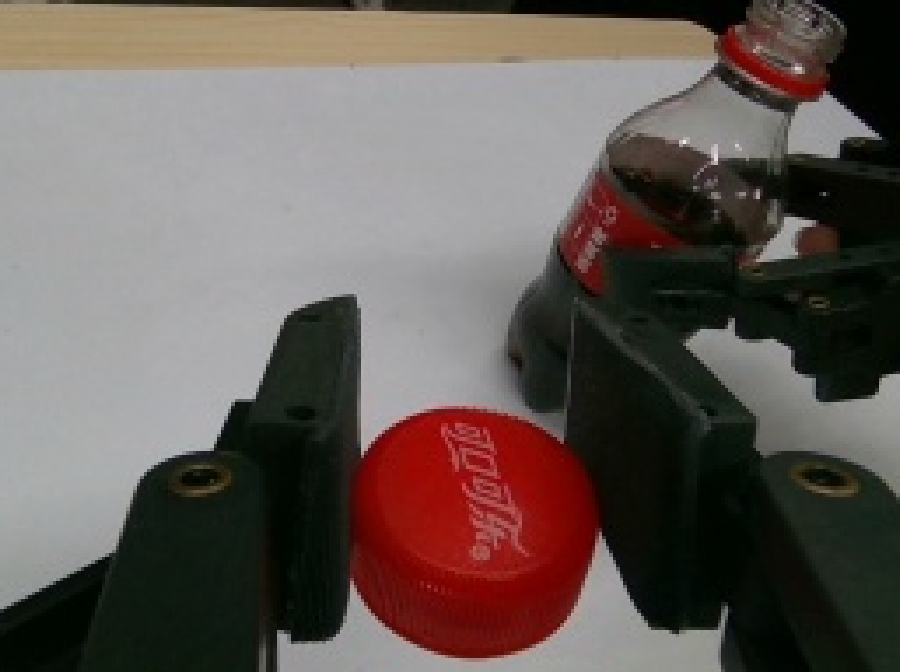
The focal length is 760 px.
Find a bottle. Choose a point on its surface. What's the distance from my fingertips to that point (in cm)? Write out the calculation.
Where the fingertips would meet: pixel (478, 407), depth ≈ 11.4 cm
Bottle: pixel (684, 190), depth ≈ 23.1 cm
Ahead = object depth − fingertip depth = 23.1 − 11.4 = 11.7 cm
Right of the fingertips ≈ 7.3 cm
Down from the fingertips ≈ -5.8 cm
Total distance = √(ahead² + right² + down²) = √(11.7² + 7.3² + (-5.8)²) = 15.0 cm
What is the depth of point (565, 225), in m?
0.266
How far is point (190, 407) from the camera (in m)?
0.262
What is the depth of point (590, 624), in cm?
25.1
